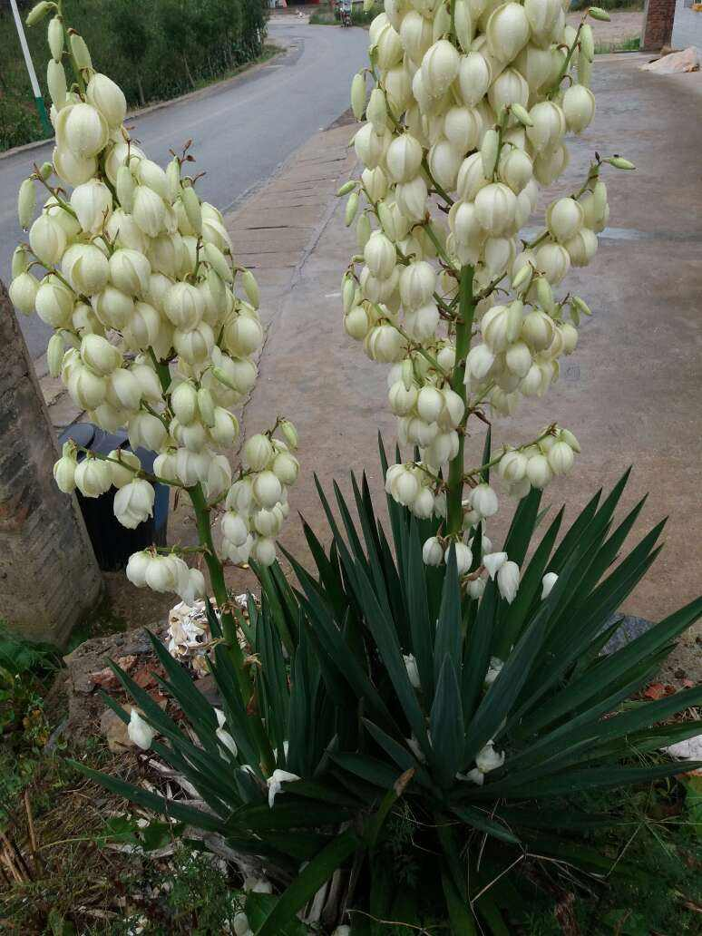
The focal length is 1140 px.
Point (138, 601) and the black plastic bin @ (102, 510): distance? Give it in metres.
It comes to 0.219m.

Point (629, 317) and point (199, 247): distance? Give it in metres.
It comes to 2.326m.

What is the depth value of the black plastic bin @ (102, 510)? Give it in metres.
Looks like 2.454m.

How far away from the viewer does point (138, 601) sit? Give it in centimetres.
Close to 238.8cm.

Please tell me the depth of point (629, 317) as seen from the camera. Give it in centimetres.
Point (629, 317) sits about 342.8cm away.

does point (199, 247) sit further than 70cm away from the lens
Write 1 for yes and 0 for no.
1

